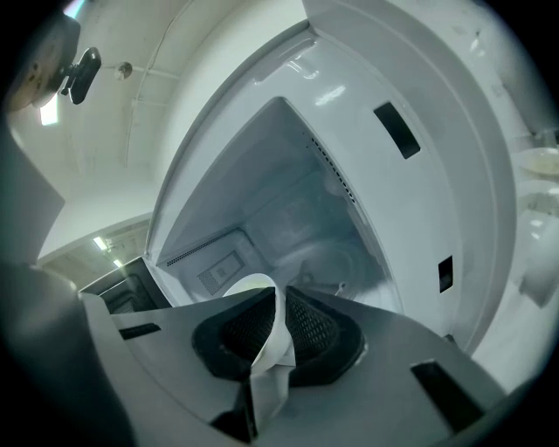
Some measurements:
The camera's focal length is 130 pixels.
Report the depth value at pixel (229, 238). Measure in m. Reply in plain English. That's 0.343 meters.
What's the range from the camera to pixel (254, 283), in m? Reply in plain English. Pixel (254, 283) sits about 0.141 meters away.
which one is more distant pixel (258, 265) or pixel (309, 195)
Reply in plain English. Pixel (258, 265) sits farther back.
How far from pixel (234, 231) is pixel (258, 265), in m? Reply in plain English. I get 0.126 meters.
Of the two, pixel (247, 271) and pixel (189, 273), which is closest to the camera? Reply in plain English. Going with pixel (189, 273).
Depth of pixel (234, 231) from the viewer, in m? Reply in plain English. Looks like 0.363 meters.
